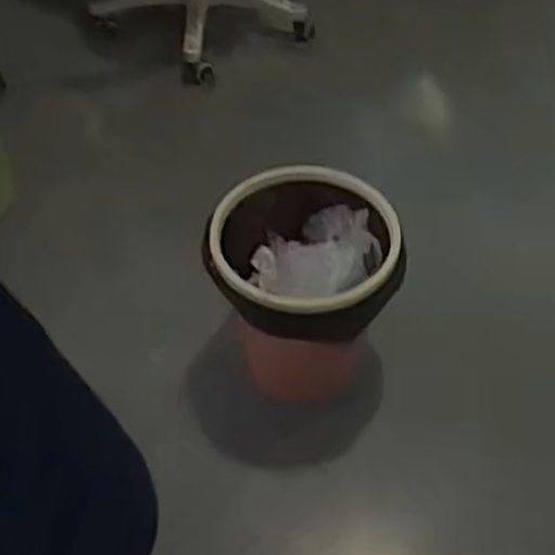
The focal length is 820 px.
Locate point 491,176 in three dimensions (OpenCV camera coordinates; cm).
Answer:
(54.0, -25.4, 206.7)

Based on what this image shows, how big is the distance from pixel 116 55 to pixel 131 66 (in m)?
0.081

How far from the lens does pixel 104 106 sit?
6.433ft

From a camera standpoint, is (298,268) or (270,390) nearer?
(298,268)

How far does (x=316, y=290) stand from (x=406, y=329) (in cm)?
58.9

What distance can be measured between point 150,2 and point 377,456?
115.7 cm

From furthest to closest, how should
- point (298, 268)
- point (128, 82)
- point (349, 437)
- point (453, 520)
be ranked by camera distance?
point (128, 82)
point (453, 520)
point (349, 437)
point (298, 268)

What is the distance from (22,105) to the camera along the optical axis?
2132 mm

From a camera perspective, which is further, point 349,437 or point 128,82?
point 128,82

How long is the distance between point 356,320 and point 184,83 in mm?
1003

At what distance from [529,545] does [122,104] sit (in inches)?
49.87

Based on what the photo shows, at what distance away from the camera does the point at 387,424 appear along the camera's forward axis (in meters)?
1.647

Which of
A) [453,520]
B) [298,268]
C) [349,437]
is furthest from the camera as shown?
[453,520]

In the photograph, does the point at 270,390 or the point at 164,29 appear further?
the point at 164,29

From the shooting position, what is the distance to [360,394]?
1.366m

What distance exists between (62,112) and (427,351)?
3.442 feet

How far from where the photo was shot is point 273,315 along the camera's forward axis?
1.219 metres

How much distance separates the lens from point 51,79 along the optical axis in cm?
214.3

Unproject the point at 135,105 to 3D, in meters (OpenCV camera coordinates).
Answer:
(-0.305, -0.369, 1.863)

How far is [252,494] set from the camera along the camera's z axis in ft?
5.541

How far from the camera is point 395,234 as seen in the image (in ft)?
4.064

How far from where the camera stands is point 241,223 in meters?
1.337

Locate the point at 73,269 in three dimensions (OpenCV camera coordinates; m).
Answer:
(-0.366, -0.011, 1.532)
